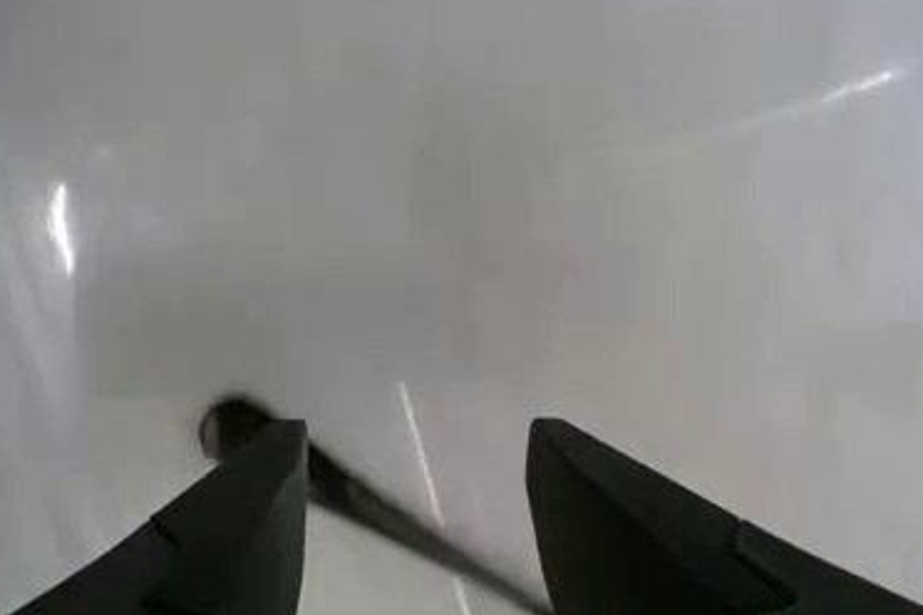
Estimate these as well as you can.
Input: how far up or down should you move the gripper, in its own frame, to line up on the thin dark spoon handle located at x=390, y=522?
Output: Down by 2.4 in.
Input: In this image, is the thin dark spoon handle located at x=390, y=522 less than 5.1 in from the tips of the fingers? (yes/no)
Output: Yes.
